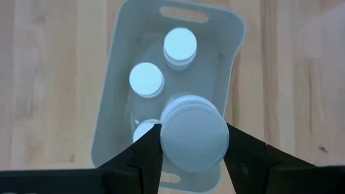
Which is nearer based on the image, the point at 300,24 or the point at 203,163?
the point at 203,163

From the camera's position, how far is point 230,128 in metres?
0.096

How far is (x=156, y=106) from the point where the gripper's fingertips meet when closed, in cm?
15.5

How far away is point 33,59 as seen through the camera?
0.263 meters

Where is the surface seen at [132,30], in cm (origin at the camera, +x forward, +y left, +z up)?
(21.9, 5.2, 8.5)

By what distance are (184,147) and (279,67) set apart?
24.3cm

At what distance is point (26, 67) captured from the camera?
0.262 m

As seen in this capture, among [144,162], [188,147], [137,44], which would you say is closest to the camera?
[144,162]

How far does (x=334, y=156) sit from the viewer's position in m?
0.260

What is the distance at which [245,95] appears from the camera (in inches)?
10.33

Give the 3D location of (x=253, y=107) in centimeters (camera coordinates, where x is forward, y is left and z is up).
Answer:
(26.2, -12.0, -1.4)

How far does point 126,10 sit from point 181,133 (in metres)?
0.158

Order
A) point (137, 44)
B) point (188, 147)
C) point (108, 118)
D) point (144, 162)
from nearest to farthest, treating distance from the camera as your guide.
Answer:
point (144, 162) → point (188, 147) → point (108, 118) → point (137, 44)

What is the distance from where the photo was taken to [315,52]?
0.867ft

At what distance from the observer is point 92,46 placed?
0.264m

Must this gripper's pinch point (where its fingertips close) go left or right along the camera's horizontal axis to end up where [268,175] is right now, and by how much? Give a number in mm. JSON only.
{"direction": "right", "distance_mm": 22}

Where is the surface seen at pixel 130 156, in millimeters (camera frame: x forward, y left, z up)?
(65, 16, -22)

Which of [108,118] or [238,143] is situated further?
[108,118]

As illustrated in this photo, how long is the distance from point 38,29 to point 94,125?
171 mm

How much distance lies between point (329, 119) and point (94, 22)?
38.7 cm

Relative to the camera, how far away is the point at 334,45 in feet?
0.868

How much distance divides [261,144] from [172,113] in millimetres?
43

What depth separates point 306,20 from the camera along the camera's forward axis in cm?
26.6

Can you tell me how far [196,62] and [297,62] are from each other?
155 millimetres

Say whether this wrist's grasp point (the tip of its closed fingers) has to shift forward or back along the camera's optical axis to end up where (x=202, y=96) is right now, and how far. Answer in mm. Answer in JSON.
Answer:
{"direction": "forward", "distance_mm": 151}

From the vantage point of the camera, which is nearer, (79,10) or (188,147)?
(188,147)

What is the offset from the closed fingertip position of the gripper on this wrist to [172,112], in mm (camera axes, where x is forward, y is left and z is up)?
(-16, 11, 12)
